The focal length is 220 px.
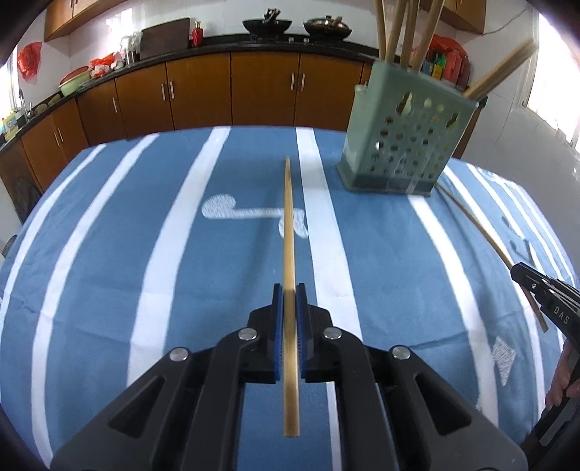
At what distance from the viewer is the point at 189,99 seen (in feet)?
3.388

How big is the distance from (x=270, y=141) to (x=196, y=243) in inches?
7.60

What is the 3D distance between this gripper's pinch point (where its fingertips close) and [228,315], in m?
0.045

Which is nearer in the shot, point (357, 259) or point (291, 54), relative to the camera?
point (357, 259)

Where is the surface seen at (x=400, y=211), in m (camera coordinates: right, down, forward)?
(0.123, -0.027, 0.223)

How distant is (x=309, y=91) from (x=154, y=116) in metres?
0.965

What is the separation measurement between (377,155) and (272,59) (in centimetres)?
115.6

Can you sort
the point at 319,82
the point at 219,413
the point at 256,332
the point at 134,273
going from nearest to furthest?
1. the point at 219,413
2. the point at 256,332
3. the point at 134,273
4. the point at 319,82

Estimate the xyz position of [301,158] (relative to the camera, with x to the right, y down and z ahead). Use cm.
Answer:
(1.5, -9.9, 27.2)

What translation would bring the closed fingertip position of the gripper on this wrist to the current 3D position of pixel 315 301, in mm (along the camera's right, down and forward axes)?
(18, 11, 20)

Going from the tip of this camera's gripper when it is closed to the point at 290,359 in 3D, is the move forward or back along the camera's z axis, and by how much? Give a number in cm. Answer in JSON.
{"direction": "back", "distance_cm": 3.5}

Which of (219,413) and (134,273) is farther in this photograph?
(134,273)

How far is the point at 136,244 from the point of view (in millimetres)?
167

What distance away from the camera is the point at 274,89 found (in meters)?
1.073

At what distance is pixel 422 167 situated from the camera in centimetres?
21.6

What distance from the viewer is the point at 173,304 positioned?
0.137m

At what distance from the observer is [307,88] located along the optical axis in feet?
3.559

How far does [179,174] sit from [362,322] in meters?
0.245

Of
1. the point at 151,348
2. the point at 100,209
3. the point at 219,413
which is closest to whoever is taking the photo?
the point at 219,413

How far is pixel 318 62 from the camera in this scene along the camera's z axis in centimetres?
96.0

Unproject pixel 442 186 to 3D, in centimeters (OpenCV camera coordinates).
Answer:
(23.4, -7.6, 27.4)

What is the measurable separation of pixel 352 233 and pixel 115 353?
218 mm

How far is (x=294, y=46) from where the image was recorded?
878 mm

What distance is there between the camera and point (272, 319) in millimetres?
86

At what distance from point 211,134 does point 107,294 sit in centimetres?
26.8

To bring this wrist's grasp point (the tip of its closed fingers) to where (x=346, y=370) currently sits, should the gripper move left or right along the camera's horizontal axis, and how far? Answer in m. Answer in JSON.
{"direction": "right", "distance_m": 0.017}

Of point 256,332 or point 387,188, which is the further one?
point 387,188
